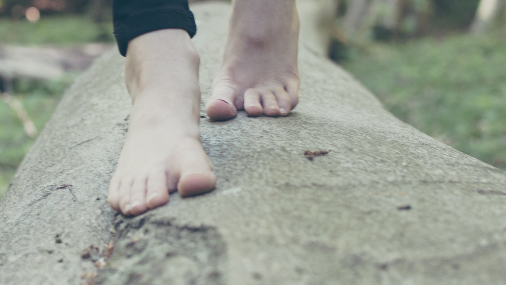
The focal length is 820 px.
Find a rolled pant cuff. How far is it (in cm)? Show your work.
Pixel: (152, 25)
Endpoints: (114, 34), (193, 16)
Apparent size = √((193 - 114)² + (34 - 16)²) = 81 px
Physical size ≈ 8.5 cm
Distance from the camera = focal length · physical size / apparent size = 820 · 8.5 / 81 = 86.0 cm
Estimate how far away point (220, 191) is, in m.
0.740
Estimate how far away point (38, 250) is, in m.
0.737
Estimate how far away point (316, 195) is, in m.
0.725
